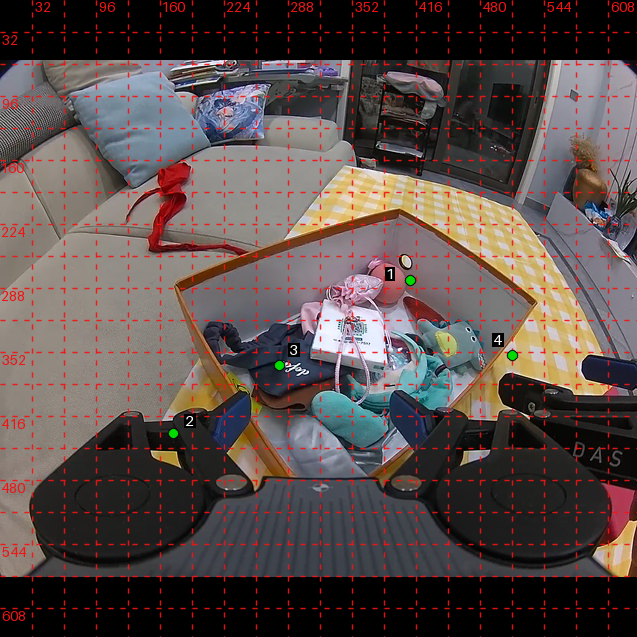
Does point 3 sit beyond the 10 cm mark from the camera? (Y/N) Y
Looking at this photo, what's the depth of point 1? 38.8 cm
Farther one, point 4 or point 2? point 4
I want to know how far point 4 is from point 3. 30.7 cm
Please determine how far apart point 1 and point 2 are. 36.3 cm
